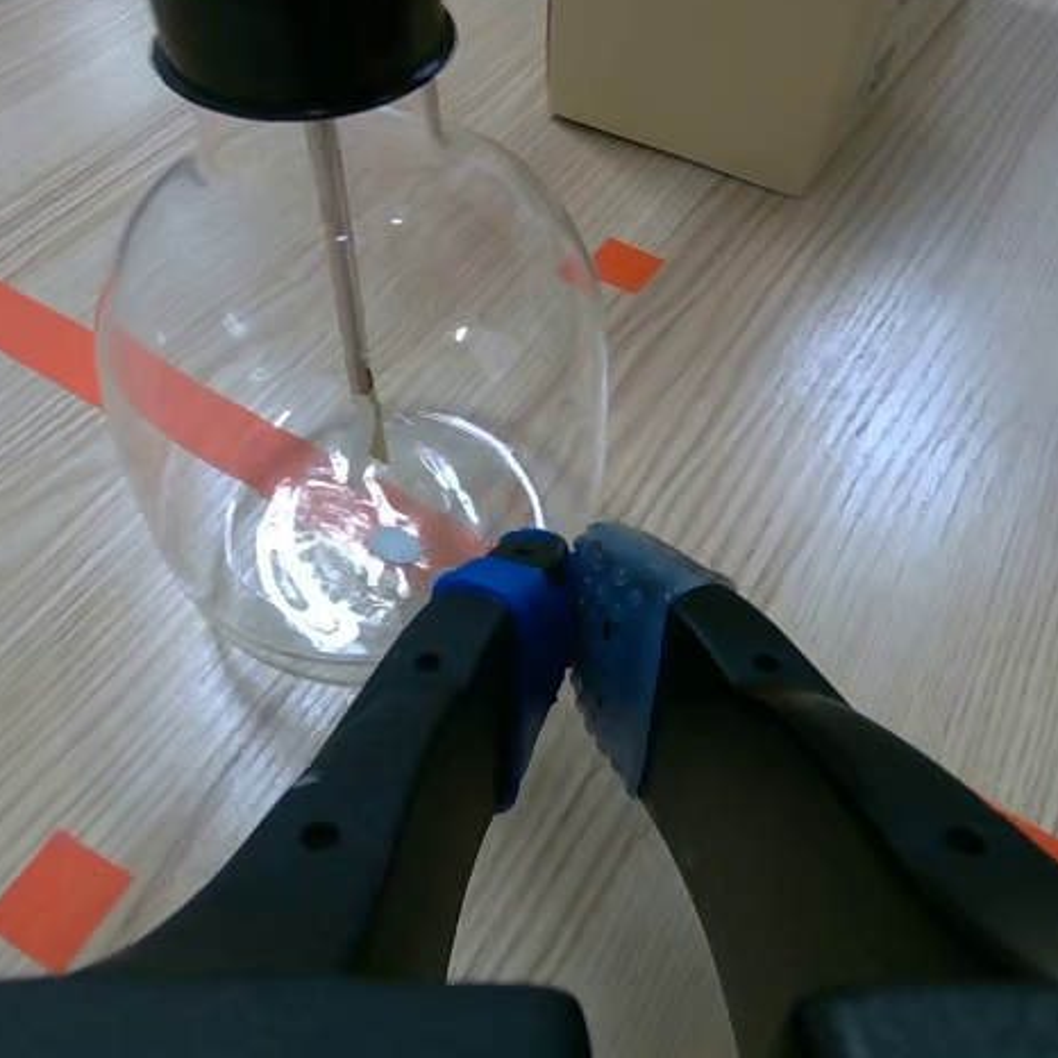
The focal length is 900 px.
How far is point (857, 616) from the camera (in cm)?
19.3
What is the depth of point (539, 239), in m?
0.139
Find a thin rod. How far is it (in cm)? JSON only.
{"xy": [343, 262], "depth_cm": 12.1}
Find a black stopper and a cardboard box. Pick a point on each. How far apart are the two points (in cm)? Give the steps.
Black stopper: at (300, 26), depth: about 9.9 cm
Cardboard box: at (720, 60), depth: about 26.0 cm
Offset across the image: about 12.0 cm
Depth offset = 26.0 - 9.9 = 16.1 cm
Straight-line distance = sqrt(offset across the image^2 + depth offset^2) = sqrt(12.0^2 + 16.1^2) = 20.1 cm
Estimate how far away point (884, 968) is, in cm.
6.8
